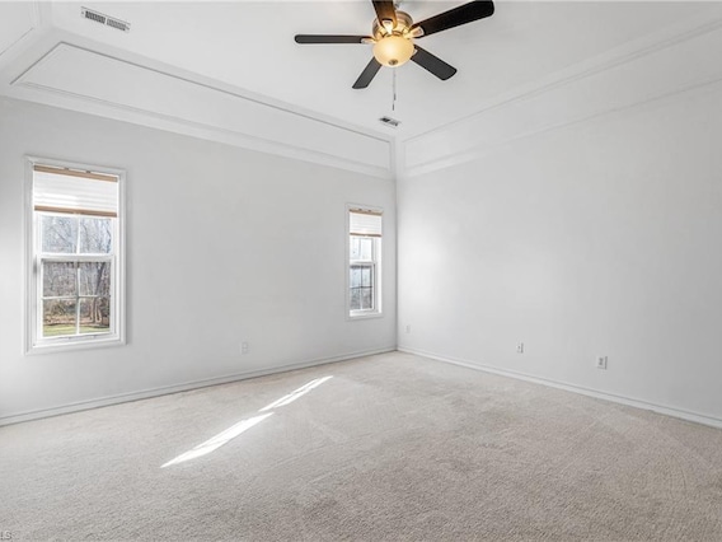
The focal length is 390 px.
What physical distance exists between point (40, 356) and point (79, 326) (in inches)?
15.0

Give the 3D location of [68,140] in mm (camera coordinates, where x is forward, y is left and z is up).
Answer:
(3430, 2578, 1147)

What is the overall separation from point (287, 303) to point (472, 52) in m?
3.32

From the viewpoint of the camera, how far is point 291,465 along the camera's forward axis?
251 centimetres

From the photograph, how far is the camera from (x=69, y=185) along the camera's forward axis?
3.47 m

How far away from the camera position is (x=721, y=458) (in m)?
2.57

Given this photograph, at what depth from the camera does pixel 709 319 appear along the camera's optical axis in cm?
315

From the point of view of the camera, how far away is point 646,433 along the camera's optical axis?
2.97 meters

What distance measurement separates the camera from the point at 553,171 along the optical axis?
164 inches

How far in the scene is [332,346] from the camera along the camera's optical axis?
5.26 m

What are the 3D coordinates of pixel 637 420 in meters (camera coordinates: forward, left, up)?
(3.21, -2.30, -1.24)

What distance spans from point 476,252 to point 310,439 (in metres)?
3.12

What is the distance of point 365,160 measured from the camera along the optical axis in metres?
5.54

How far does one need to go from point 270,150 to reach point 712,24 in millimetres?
4159

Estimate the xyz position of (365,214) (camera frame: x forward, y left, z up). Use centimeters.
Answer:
(573, -7, 84)

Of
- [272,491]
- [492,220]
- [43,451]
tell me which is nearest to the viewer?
[272,491]

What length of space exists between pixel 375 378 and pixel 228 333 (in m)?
1.75

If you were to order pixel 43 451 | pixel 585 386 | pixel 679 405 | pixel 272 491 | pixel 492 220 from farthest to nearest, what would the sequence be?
pixel 492 220 > pixel 585 386 > pixel 679 405 > pixel 43 451 > pixel 272 491

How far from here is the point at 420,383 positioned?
4.29 metres

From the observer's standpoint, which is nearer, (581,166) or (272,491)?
(272,491)

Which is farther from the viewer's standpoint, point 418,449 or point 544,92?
point 544,92

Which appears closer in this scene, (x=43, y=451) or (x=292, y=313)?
(x=43, y=451)

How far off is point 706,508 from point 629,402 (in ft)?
5.56
